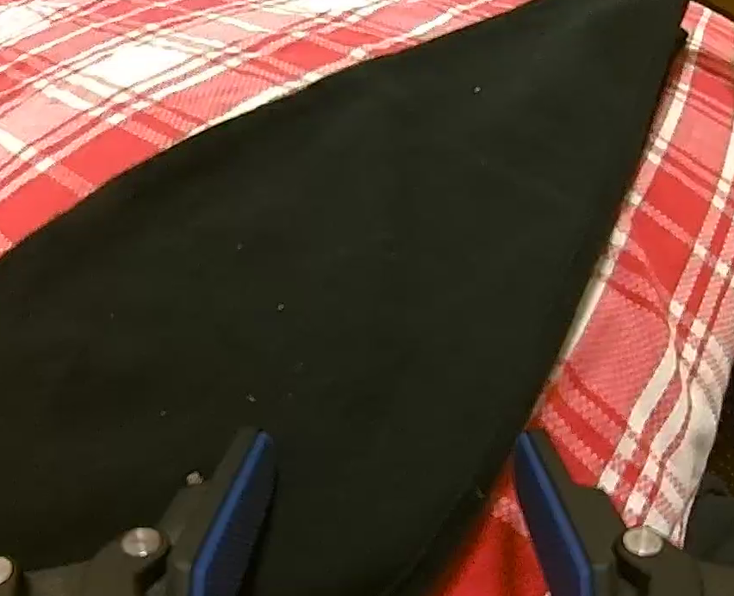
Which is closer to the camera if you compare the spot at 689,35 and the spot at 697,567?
the spot at 697,567
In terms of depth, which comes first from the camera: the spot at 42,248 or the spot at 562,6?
the spot at 42,248
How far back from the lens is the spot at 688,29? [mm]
336 mm
